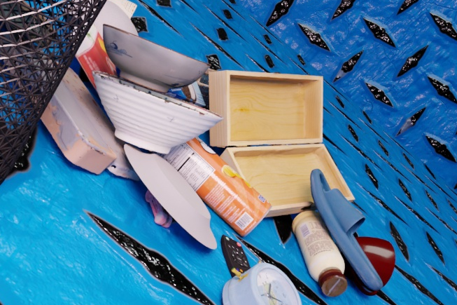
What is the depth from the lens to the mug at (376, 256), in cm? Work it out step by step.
Edges: (370, 236), (370, 295)
Actual span across the line of sight ≈ 9.9 cm
Span in the image = 295 − 236 = 59 px
Focal length ≈ 640 px
Depth = focal length × actual span ÷ span in the image = 640 × 9.9 ÷ 59 = 107.4 cm
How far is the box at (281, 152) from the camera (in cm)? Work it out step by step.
Edges: (281, 73), (281, 216)
Actual span across the line of sight ≈ 24.4 cm
Span in the image = 216 − 73 = 143 px
Depth = focal length × actual span ÷ span in the image = 640 × 24.4 ÷ 143 = 109.2 cm
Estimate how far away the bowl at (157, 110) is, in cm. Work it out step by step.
Edges: (93, 75), (221, 119)
Actual span across the line of sight ≈ 17.3 cm
Span in the image = √((221 − 93)² + (119 − 75)²) = 135 px
Depth = focal length × actual span ÷ span in the image = 640 × 17.3 ÷ 135 = 82.0 cm
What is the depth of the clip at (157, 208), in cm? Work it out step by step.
Edges: (144, 195), (170, 225)
Actual span across the line of sight ≈ 4.9 cm
Span in the image = √((170 − 144)² + (225 − 195)²) = 40 px
Depth = focal length × actual span ÷ span in the image = 640 × 4.9 ÷ 40 = 78.4 cm
